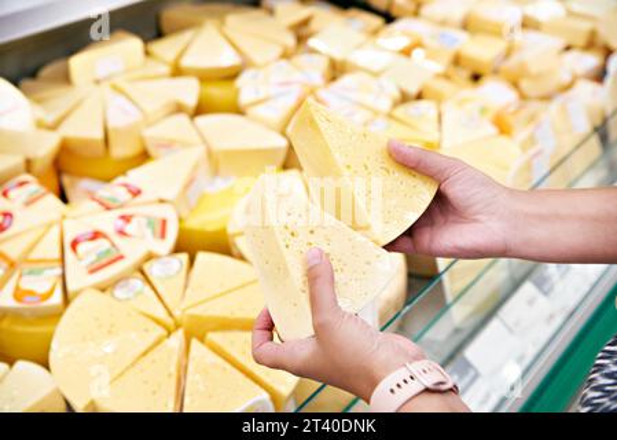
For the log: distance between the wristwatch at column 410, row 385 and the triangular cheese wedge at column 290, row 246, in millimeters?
approx 191 millimeters
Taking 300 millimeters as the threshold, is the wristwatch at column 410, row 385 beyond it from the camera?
Yes.
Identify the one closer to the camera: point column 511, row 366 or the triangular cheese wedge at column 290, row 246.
The triangular cheese wedge at column 290, row 246 is nearer the lens.
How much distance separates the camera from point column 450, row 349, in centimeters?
I'd say 111.4 centimeters.
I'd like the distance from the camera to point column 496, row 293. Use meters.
I'd say 1.148 meters.
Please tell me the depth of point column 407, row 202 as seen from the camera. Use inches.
Depth: 34.7 inches.
